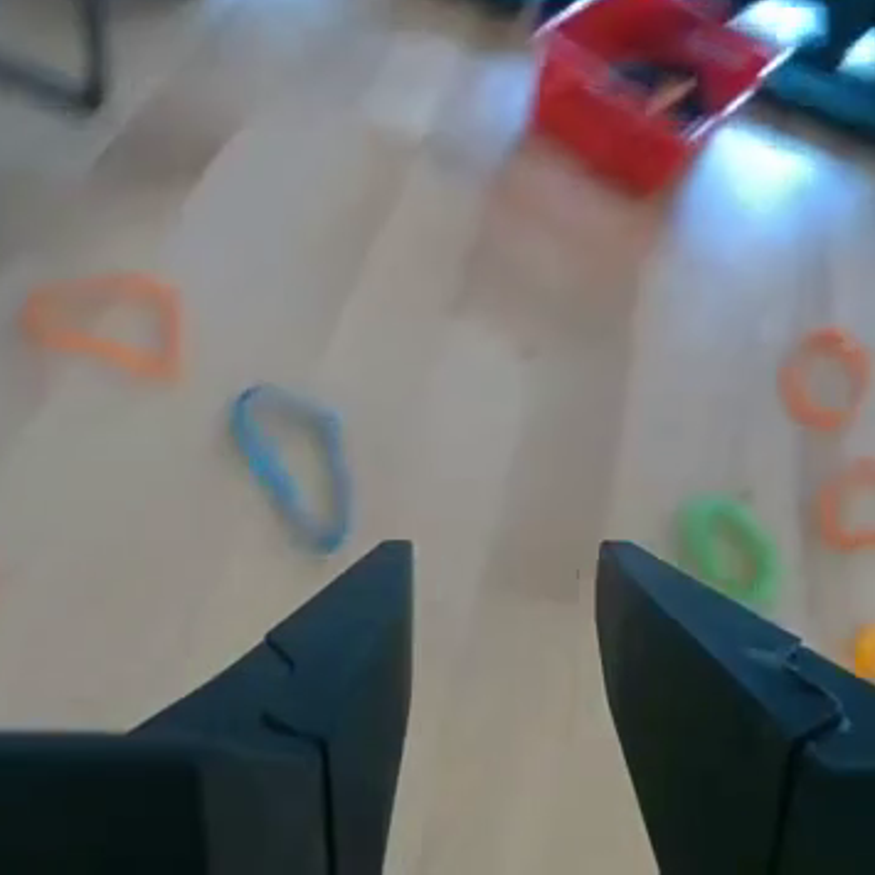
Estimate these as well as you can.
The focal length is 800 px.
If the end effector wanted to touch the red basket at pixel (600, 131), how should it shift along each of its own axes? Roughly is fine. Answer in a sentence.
In the end effector's frame, the offset from the fingertips to the red basket at pixel (600, 131) is 9 centimeters right, 7 centimeters up and 39 centimeters forward.
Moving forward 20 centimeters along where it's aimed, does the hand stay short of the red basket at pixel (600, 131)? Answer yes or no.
Yes.
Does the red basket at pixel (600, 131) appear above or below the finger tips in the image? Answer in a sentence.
The red basket at pixel (600, 131) appears above the finger tips in the image.
